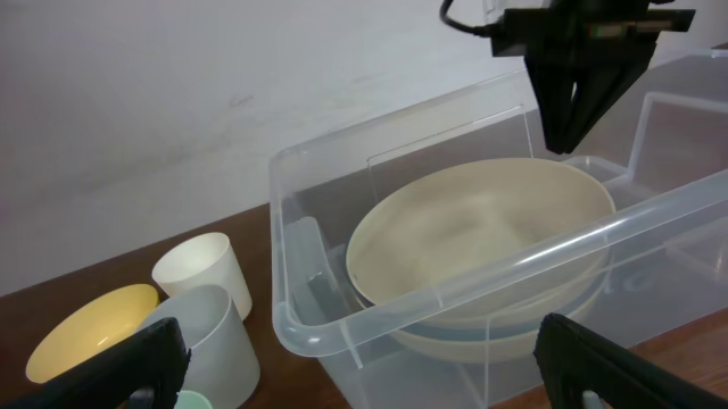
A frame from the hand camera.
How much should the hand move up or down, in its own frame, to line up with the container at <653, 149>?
Down 3.9 cm

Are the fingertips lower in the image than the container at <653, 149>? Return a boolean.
True

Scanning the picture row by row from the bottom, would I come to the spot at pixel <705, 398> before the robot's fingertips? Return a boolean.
True

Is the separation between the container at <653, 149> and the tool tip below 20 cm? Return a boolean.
False

